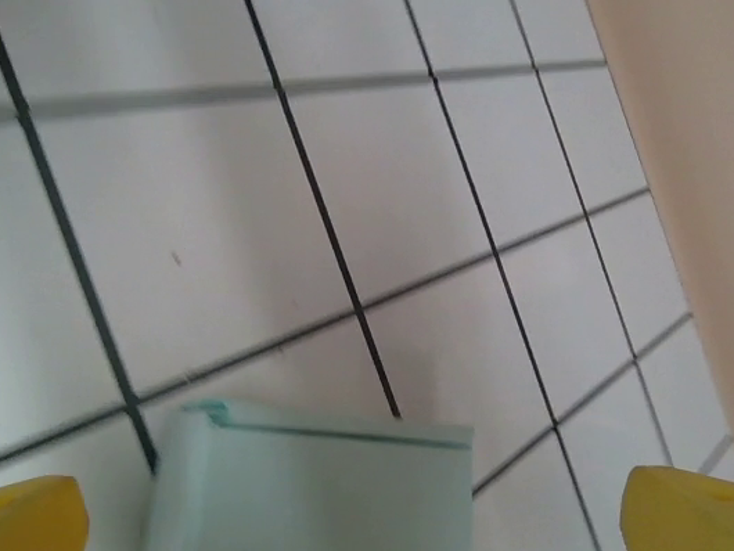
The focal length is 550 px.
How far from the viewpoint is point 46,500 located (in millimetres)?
80

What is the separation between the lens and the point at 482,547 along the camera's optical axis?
25.0 centimetres

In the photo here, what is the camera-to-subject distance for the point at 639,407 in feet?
1.17

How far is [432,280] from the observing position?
266 millimetres

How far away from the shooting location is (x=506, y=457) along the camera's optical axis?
0.889ft

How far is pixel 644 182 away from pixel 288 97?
1.001 ft

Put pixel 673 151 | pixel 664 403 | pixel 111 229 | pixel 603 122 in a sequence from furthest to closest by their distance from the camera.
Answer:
1. pixel 673 151
2. pixel 603 122
3. pixel 664 403
4. pixel 111 229

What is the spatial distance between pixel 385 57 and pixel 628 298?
228mm

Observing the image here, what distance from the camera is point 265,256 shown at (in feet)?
0.70

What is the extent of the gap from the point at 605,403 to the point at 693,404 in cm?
11.3

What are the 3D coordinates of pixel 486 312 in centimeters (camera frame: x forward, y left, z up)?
(28.5, -6.1, -1.9)

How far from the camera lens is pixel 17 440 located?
0.492ft

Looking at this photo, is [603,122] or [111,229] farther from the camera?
[603,122]

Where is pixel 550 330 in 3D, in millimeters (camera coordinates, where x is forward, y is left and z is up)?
(314, -104, -31)

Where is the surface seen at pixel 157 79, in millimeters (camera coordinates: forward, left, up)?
(201, 78, 72)

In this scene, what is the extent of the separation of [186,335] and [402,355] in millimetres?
98

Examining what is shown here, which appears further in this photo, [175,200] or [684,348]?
[684,348]

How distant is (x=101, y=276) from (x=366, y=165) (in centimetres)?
12.9

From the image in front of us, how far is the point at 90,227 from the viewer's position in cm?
17.5

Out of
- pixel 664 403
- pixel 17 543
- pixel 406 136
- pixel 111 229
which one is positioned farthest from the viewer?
pixel 664 403

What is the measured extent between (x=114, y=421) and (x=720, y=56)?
1.487 feet

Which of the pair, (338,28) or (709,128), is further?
(709,128)

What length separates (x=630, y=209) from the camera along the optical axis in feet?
1.31
